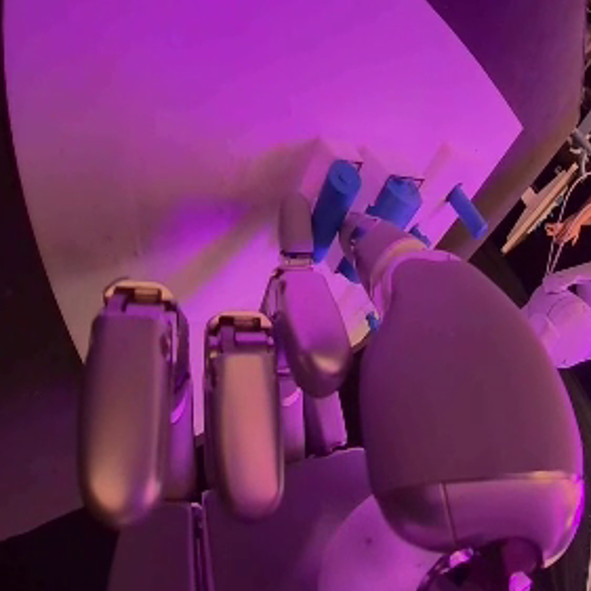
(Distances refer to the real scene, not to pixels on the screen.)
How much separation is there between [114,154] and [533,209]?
6.043ft

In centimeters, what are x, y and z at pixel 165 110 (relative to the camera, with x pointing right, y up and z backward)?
(-4.1, 4.4, -7.6)

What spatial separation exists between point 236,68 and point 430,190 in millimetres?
173

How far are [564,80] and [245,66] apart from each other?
1.300 feet

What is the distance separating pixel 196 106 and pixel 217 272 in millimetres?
74

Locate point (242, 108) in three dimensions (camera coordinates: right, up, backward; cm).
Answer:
(-2.0, 5.1, -9.0)

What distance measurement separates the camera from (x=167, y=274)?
0.406 ft

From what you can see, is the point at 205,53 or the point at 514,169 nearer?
the point at 205,53

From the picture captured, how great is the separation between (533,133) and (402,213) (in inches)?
12.62

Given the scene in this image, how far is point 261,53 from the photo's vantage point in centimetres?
7.9

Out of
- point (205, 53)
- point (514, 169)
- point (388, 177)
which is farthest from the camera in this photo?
point (514, 169)

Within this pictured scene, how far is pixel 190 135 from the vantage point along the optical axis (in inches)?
3.41

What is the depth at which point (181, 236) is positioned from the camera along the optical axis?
115 millimetres

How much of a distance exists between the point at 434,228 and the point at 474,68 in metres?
0.169

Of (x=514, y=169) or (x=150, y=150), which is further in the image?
(x=514, y=169)

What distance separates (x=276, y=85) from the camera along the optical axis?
9.0 cm

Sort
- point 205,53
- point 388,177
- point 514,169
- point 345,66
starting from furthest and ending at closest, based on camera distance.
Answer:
point 514,169 → point 388,177 → point 345,66 → point 205,53

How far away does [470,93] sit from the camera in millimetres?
144

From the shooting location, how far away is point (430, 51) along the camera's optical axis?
4.21 inches

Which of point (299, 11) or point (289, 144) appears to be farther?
point (289, 144)

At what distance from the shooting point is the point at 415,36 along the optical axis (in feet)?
0.321

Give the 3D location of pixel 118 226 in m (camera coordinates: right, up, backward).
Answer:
(-0.065, 0.019, -0.093)

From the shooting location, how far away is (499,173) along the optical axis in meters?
0.300
